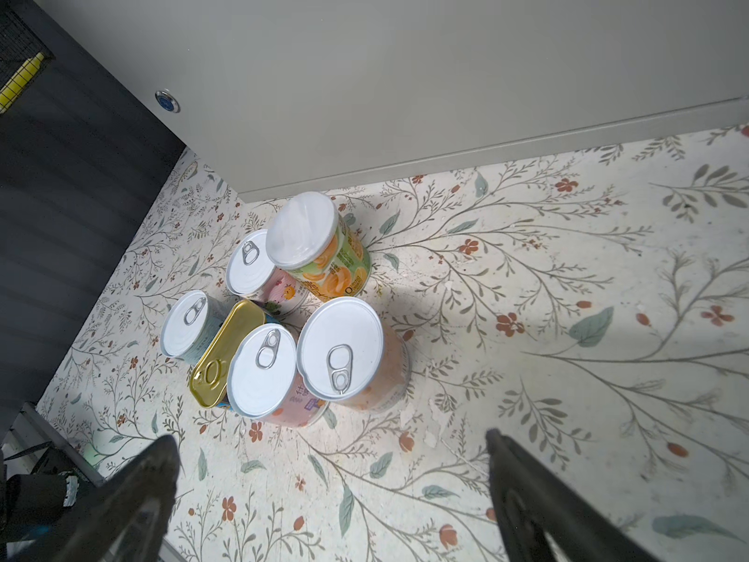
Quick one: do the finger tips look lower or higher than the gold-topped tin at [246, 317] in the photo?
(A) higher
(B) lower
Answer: (B) lower
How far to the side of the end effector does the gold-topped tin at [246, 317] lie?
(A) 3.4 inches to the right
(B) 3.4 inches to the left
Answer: (B) 3.4 inches to the left
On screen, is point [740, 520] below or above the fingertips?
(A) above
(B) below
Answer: (B) below
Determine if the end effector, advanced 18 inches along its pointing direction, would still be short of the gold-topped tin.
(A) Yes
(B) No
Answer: (B) No
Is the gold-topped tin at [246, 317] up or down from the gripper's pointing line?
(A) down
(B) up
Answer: (A) down
